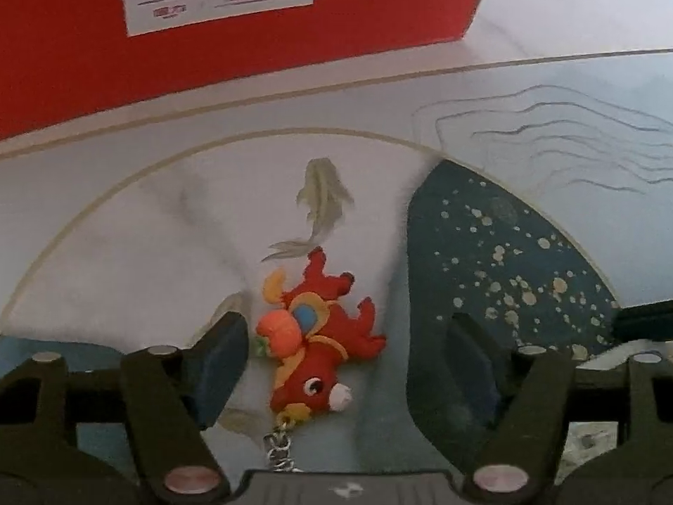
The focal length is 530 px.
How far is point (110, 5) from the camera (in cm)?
17.4
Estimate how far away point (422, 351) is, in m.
0.173
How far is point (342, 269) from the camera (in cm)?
18.8
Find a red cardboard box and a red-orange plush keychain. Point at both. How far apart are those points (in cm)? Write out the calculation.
Red cardboard box: pixel (18, 7), depth ≈ 15.3 cm
Red-orange plush keychain: pixel (311, 334), depth ≈ 15.7 cm
Difference in the image plane ≈ 15.3 cm
Depth difference = 15.7 − 15.3 = 0.4 cm
Straight-line distance = √(difference in the image plane² + depth difference²) = √(15.3² + 0.4²) = 15.3 cm
